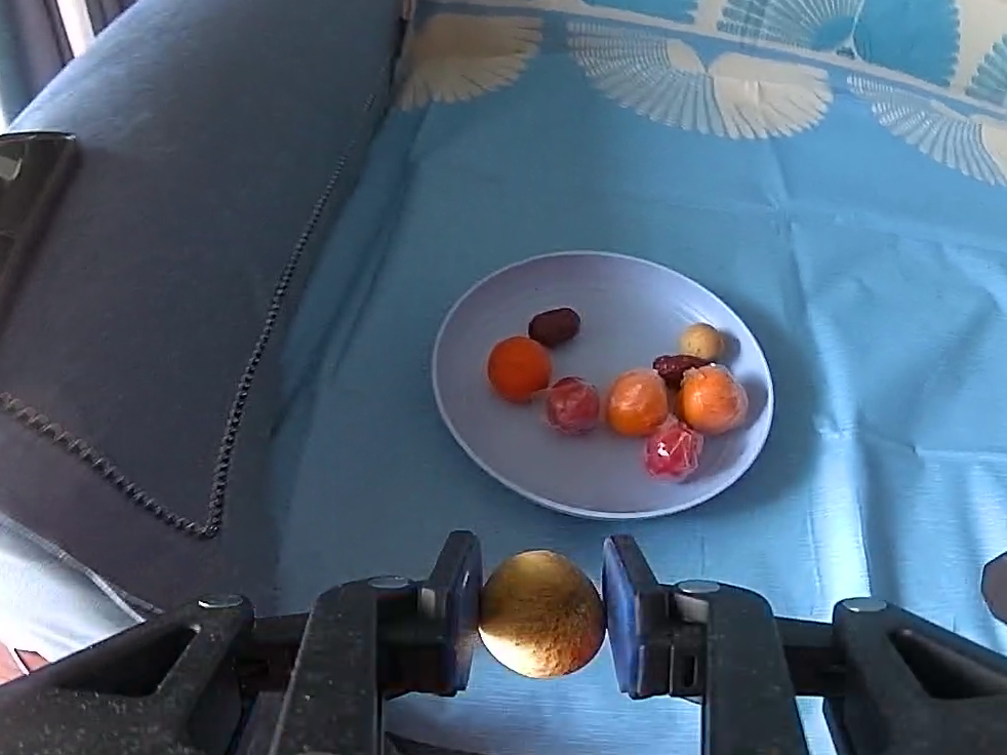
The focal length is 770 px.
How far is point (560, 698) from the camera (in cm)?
33.3
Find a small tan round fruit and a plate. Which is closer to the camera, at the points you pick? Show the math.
Small tan round fruit: at (542, 609), depth ~ 13.1 cm
Plate: at (633, 308), depth ~ 48.3 cm
Depths: 13.1 < 48.3
Answer: small tan round fruit
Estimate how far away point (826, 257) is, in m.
0.546
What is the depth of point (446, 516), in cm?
38.0
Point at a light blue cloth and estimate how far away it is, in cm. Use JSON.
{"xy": [987, 345], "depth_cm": 50.0}
